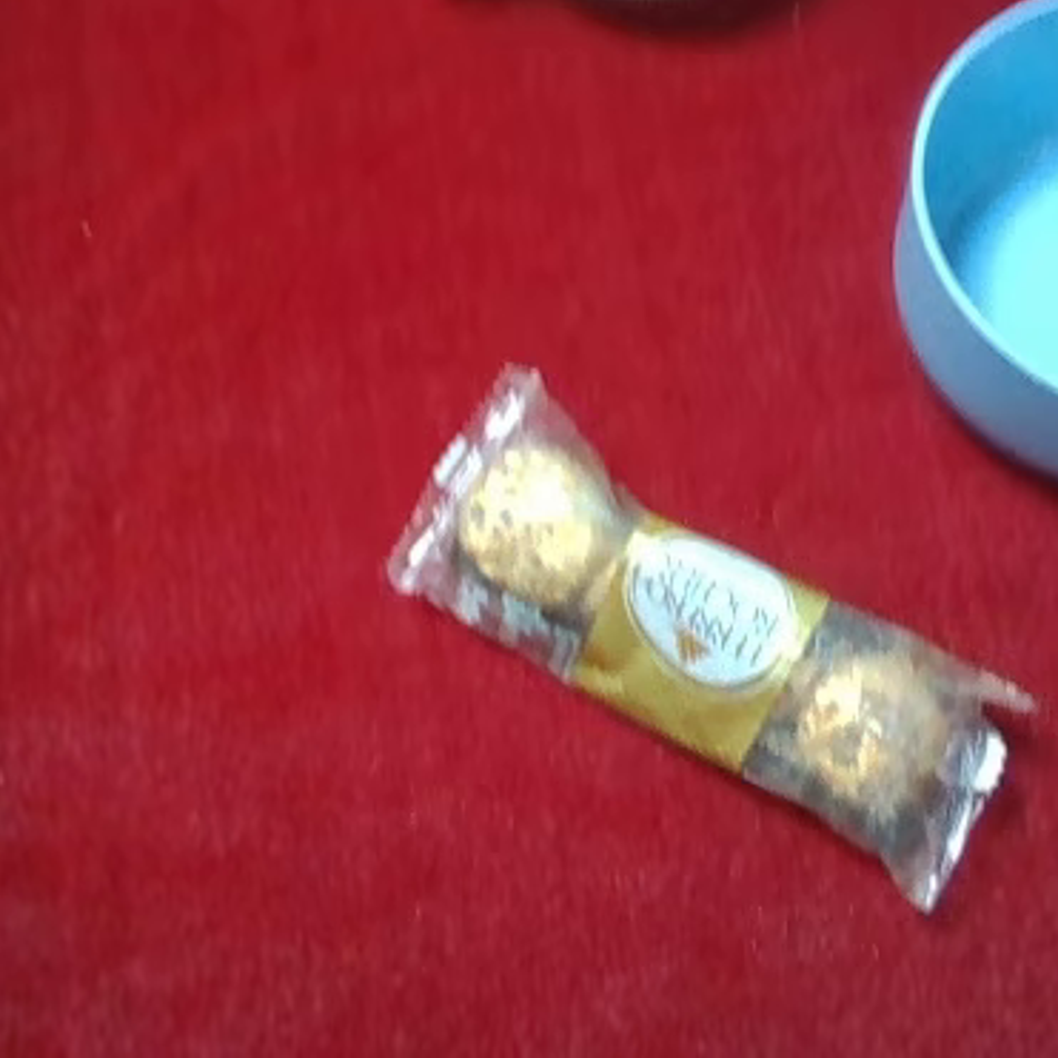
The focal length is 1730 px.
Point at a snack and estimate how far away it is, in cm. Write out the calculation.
Location: (794, 688)
Edge pixels: (440, 465), (985, 799)
Size in the image = sqrt((985 - 440)**2 + (799 - 465)**2) = 639 px
Physical size ~ 13.4 cm
Depth = focal length * physical size / size in the image = 1730 * 13.4 / 639 = 36.3 cm
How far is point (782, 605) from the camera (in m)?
0.352
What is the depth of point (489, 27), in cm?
46.5
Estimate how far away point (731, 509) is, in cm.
40.3
